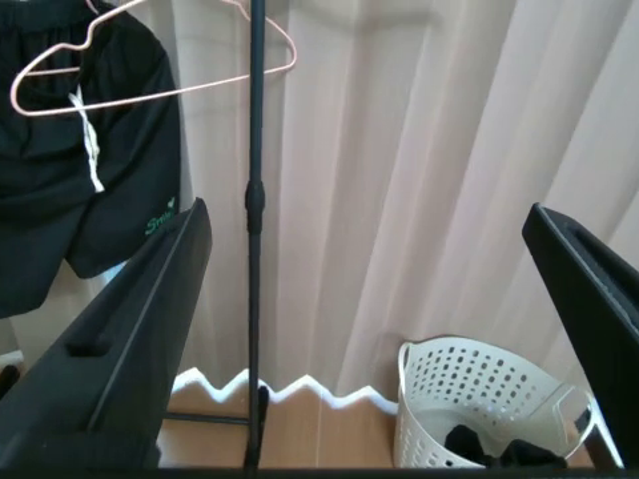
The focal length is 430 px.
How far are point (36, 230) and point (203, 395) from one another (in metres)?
0.81

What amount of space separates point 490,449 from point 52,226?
1.26 m

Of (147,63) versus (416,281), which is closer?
(147,63)

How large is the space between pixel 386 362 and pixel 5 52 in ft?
3.66

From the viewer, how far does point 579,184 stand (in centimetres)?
86.5

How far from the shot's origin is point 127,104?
72.3 cm

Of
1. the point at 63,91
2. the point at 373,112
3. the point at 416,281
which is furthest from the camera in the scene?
the point at 416,281

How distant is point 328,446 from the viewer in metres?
1.23

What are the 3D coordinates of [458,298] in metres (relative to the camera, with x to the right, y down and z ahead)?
(0.358, 0.153, 1.095)

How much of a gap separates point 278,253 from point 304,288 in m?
0.15

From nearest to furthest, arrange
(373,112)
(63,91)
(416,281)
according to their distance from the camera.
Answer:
(63,91) < (373,112) < (416,281)

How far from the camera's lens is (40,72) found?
603 millimetres

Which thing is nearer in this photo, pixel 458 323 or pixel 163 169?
pixel 163 169

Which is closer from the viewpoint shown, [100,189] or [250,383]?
[100,189]

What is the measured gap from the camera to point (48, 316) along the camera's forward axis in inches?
47.62

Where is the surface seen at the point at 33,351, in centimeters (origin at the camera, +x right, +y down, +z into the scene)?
(-83.3, 32.8, 126.0)

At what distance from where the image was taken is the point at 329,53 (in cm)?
74.8

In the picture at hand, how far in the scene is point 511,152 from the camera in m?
0.83

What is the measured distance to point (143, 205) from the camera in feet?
2.74

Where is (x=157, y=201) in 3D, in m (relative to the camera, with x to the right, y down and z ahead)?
(-0.323, -0.076, 0.862)

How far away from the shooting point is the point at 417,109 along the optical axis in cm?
80.1

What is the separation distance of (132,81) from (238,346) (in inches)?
31.94

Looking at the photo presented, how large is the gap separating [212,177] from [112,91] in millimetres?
277
